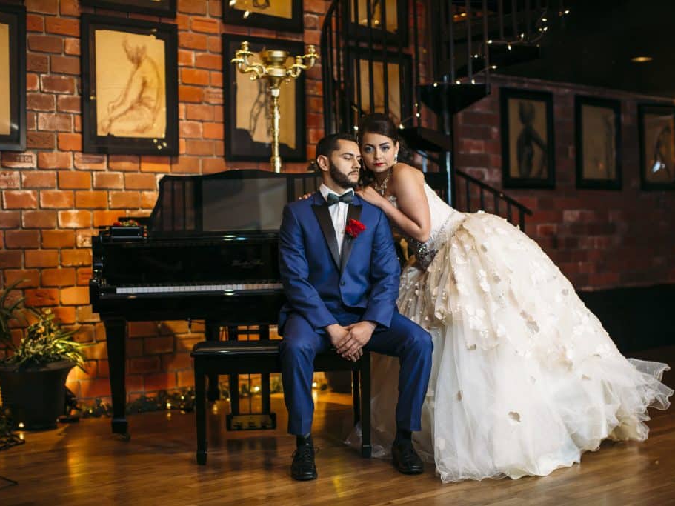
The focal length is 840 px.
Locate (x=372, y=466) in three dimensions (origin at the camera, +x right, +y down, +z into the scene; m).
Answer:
(0.14, 0.87, 3.43)

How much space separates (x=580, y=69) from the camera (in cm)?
711

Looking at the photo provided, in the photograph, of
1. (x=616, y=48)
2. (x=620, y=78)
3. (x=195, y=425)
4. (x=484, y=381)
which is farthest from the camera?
(x=620, y=78)

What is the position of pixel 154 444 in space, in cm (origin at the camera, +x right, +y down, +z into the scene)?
(-88, 92, 403)

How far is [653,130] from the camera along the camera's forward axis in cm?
853

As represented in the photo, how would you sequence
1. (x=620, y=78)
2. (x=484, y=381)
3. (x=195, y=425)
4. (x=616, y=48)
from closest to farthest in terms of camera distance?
(x=484, y=381) < (x=195, y=425) < (x=616, y=48) < (x=620, y=78)

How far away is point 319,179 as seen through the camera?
429cm

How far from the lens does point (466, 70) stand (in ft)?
18.9

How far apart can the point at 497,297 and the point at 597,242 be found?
4.83 metres

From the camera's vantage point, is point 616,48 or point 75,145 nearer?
point 75,145

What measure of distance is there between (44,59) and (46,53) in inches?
1.5

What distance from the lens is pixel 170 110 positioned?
5.22 m

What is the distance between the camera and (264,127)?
219 inches

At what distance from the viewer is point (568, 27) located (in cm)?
584

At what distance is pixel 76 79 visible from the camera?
4925 mm

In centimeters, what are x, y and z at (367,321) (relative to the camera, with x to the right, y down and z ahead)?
(12, 28, 341)

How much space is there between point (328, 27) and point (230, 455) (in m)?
3.09

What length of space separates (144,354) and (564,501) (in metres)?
3.02

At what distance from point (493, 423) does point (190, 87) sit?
3.10 meters

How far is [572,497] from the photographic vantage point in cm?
294

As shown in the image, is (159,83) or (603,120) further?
(603,120)

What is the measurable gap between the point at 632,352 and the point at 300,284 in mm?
4488
